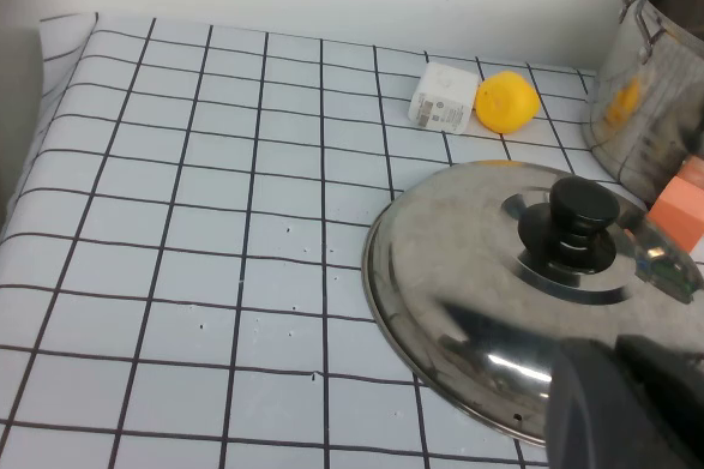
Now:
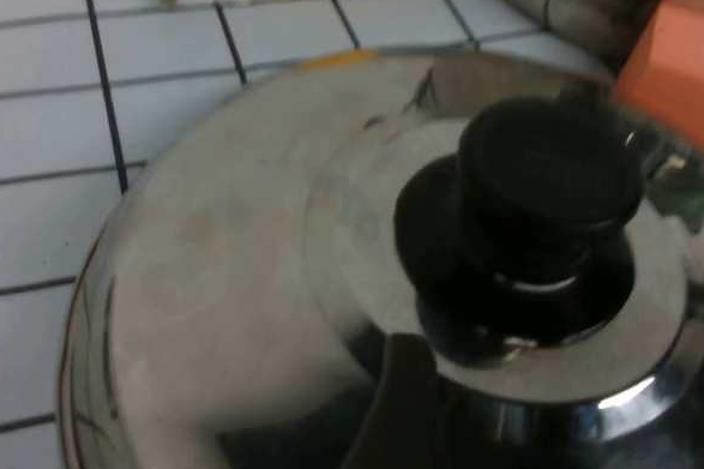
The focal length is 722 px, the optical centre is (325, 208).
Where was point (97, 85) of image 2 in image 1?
[383, 155]
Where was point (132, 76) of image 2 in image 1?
[400, 155]
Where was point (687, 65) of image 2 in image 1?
[678, 207]
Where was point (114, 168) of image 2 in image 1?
[388, 189]
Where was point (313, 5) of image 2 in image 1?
[492, 142]
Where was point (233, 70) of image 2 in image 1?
[447, 162]
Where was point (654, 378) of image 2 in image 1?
[604, 291]
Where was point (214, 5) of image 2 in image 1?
[441, 132]
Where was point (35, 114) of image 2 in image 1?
[355, 160]
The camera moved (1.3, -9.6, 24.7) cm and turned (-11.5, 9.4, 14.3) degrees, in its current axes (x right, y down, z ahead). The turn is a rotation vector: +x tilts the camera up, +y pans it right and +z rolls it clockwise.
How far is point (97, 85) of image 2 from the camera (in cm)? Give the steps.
Same point in image 1: (383, 155)
Lens distortion: small
Without the rotation = (383, 155) rotated by (11.5, -9.4, -14.3) degrees = (231, 8)
Disparity in x = 231 - 97 = 134 px
Pixels from centre = 231 - 325 = -94 px
Depth = (focal length × move right - pixels from centre × move ahead) / disparity = (722 × 1.3 - (-94) × 24.7) / 134 = (938.6 - (-2321.8)) / 134 = 3260.4 / 134 = 24.3 cm
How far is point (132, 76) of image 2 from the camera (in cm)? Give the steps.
Same point in image 1: (400, 155)
Lens distortion: small
Without the rotation = (400, 155) rotated by (11.5, -9.4, -14.3) degrees = (248, 4)
Disparity in x = 248 - 132 = 116 px
Pixels from centre = 248 - 325 = -77 px
Depth = (focal length × move right - pixels from centre × move ahead) / disparity = (722 × 1.3 - (-77) × 24.7) / 116 = (938.6 - (-1901.9)) / 116 = 2840.5 / 116 = 24.5 cm
